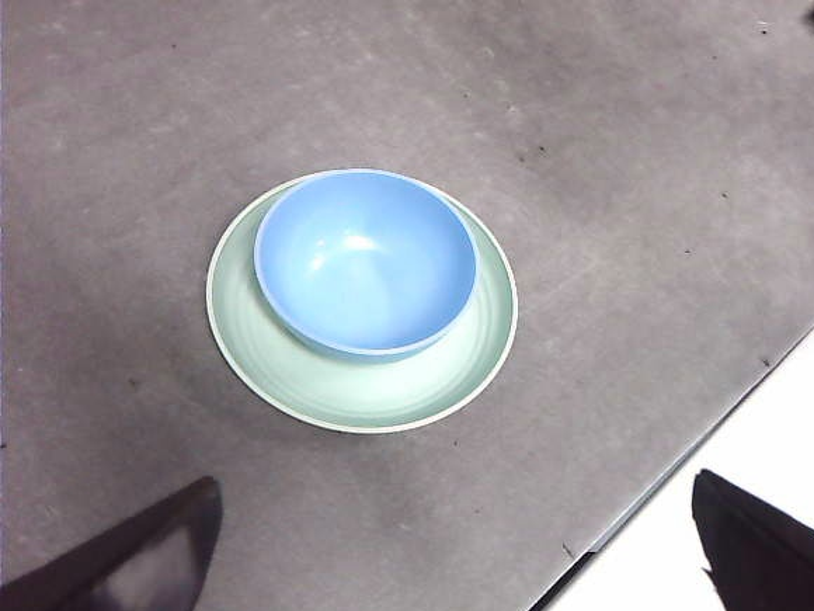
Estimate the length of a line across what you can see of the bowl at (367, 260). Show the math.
Real size ≈ 14.1 cm
Edges: (254, 252), (475, 276)
Size in pixels = √((475 − 254)² + (276 − 252)²) = 222 px
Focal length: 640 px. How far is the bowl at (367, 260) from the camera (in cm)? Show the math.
Depth = focal length × real size / size in pixels = 640 × 14.1 / 222 = 40.6 cm
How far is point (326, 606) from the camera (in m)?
0.346
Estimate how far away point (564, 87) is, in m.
0.584
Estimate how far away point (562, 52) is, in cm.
60.6
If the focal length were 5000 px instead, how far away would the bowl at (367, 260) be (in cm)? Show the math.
Depth = focal length × real size / size in pixels = 5000 × 14.1 / 222 = 317.6 cm
